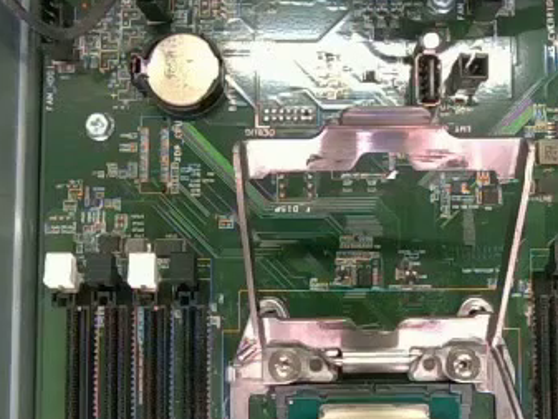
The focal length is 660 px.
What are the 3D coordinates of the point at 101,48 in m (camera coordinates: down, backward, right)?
(-0.044, -0.189, -0.049)

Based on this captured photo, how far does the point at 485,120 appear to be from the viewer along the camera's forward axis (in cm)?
17.8

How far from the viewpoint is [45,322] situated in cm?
18.0

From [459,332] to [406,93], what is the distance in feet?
0.22

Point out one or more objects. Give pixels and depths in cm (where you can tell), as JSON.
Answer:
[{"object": "cpu cover", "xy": [384, 151]}, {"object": "green circuit board", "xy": [360, 257], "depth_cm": 17.7}]

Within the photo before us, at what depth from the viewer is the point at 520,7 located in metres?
0.18

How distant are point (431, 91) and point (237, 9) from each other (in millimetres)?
60

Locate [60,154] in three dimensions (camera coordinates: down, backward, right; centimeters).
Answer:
(-1.5, -18.7, -5.9)

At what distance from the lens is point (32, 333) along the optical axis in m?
0.18

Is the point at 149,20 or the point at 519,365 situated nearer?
the point at 519,365

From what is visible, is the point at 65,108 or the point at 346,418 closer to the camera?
the point at 346,418

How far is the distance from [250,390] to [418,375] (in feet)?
0.14

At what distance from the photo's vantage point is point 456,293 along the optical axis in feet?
0.57

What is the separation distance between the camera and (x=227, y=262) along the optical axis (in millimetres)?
179

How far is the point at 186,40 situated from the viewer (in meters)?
0.18

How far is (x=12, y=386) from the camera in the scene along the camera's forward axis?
173 mm

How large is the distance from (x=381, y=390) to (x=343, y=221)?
0.05 meters

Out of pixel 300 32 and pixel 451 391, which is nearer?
pixel 451 391
